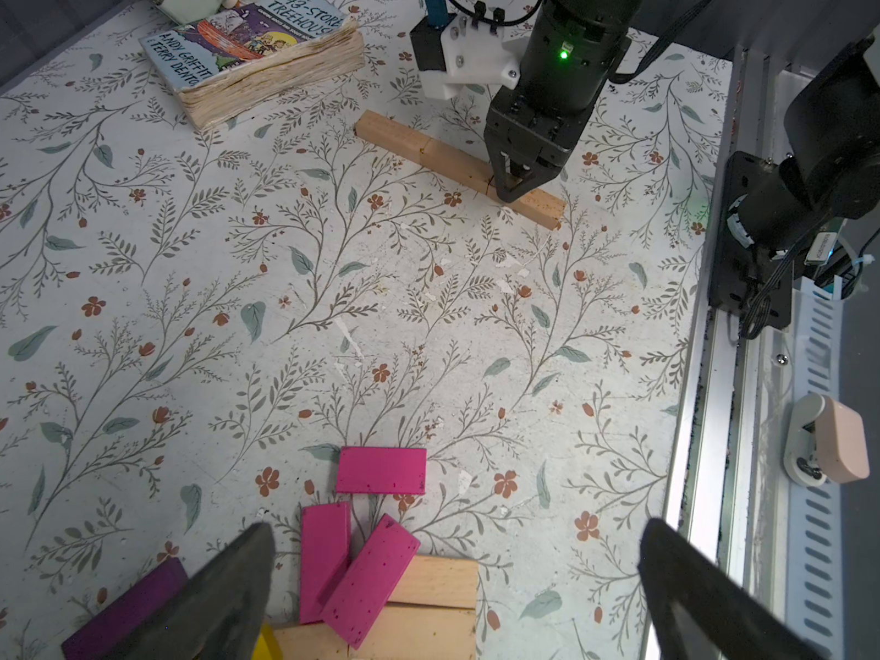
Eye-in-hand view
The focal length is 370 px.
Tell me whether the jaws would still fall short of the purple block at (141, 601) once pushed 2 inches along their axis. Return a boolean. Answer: True
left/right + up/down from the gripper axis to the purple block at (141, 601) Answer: 7.2 inches to the left / 5.6 inches down.
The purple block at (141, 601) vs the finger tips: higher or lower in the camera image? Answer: Lower.
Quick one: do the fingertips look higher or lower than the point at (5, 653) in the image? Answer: Higher.
